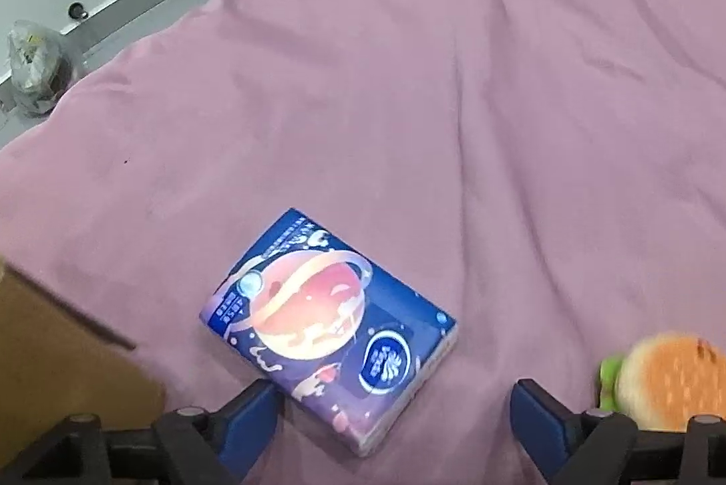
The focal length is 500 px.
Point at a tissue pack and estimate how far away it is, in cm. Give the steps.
Position in the image: (321, 319)
Opposite edges: (237, 262), (414, 393)
Apparent span = sqrt((414 - 237)^2 + (393 - 262)^2) = 220 px
Actual span ≈ 6.9 cm
Depth = focal length * actual span / apparent span = 500 * 6.9 / 220 = 15.7 cm
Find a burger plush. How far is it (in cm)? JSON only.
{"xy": [670, 379], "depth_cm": 14.2}
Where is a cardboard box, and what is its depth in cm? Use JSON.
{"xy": [51, 352], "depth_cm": 9.3}
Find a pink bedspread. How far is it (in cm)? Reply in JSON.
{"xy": [603, 153], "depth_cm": 21.1}
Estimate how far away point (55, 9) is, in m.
0.848
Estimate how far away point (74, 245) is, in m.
0.186
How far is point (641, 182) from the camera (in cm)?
20.4
